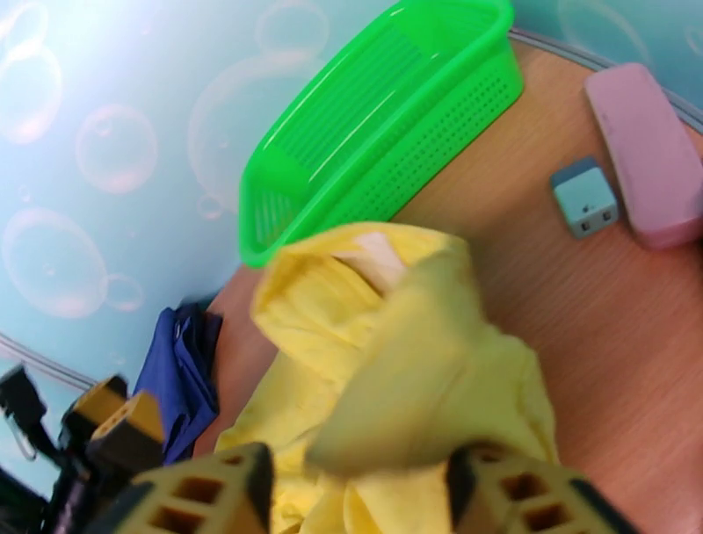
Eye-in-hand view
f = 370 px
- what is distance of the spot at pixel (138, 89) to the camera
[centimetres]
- Maybe 40.1 centimetres.
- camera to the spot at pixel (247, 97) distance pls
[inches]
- Approximately 18.2 inches.
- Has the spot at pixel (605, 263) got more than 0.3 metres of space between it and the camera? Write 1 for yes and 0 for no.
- 0
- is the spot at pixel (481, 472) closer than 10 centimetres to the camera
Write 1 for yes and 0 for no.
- 1
